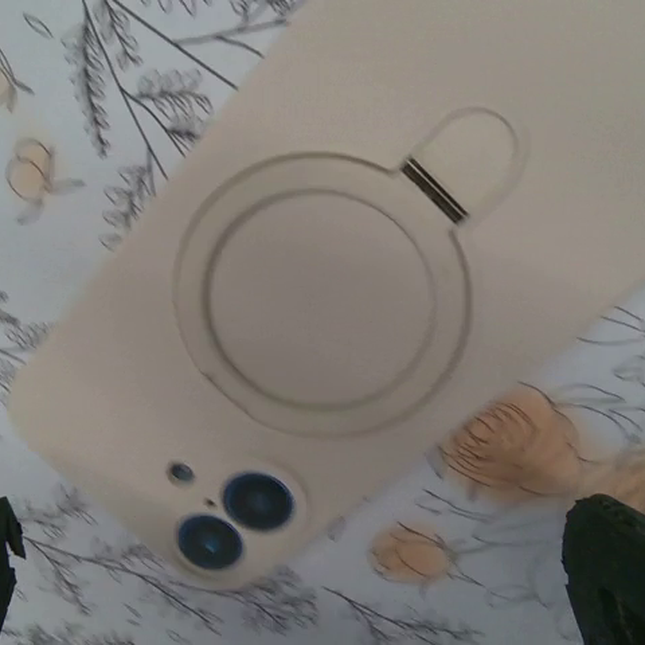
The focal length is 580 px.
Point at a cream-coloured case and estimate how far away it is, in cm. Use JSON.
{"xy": [466, 157], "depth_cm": 10.9}
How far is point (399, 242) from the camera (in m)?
0.117
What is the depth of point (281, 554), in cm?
14.8
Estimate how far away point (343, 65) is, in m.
0.108
